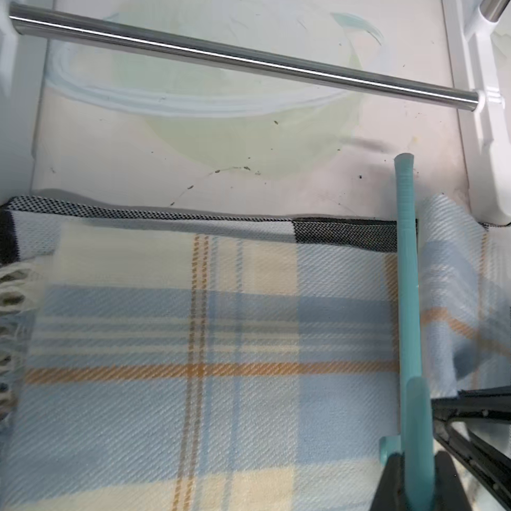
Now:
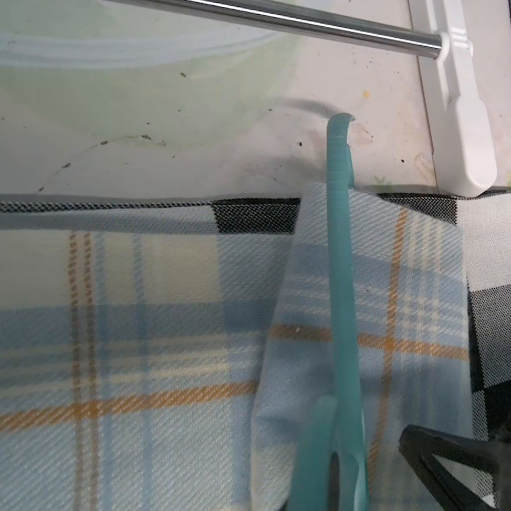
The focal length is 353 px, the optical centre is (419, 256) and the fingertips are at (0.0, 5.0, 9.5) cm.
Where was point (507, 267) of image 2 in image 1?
out of view
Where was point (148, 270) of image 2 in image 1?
[246, 267]
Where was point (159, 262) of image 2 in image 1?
[254, 261]
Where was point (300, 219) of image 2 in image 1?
[358, 236]
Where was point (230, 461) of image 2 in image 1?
[296, 427]
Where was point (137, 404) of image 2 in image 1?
[231, 370]
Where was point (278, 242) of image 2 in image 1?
[342, 252]
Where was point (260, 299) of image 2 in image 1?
[326, 296]
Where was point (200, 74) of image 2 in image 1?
[288, 122]
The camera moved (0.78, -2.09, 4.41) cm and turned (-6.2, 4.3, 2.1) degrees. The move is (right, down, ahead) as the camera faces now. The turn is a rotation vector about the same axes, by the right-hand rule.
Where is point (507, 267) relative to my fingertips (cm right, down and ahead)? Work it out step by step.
In image 1: out of view, so can't triangulate
Depth by eye ≈ 31.9 cm
Right of the camera = (x − centre x) × depth ÷ focal length = (507 − 419) × 31.9 ÷ 353 = 8.0 cm
Down from the camera = (y − centre y) × depth ÷ focal length = (267 − 256) × 31.9 ÷ 353 = 1.0 cm
Offset = (right, down, depth) − fingertips = (8.0, 1.0, 31.9) − (0.0, 5.0, 9.5) = (8.0, -4.0, 22.4) cm
Is that point where the fingertips would close? no
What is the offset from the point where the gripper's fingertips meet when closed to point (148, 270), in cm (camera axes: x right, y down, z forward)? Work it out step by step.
In image 1: (246, 267)
Lens distortion: small
With the camera's turn undone = (246, 267) rotated by (6.2, -4.3, -2.1) degrees = (211, 236)
Shift in x = 211 − 148 = 63 px
Pixels from centre = 211 − 419 = -208 px
Depth = (focal length × move right − pixels from centre × move ahead) ÷ shift = (353 × 0.78 − (-208) × 4.41) ÷ 63 = (275.34 − (-917.28)) ÷ 63 = 1192.62 ÷ 63 = 18.9 cm
Right of the camera = (x − centre x) × depth ÷ focal length = (148 − 419) × 18.9 ÷ 353 = -14.5 cm
Down from the camera = (y − centre y) × depth ÷ focal length = (270 − 256) × 18.9 ÷ 353 = 0.7 cm
Offset = (right, down, depth) − fingertips = (-14.5, 0.7, 18.9) − (0.0, 5.0, 9.5) = (-14.5, -4.3, 9.4) cm
Is that point where the fingertips would close? no
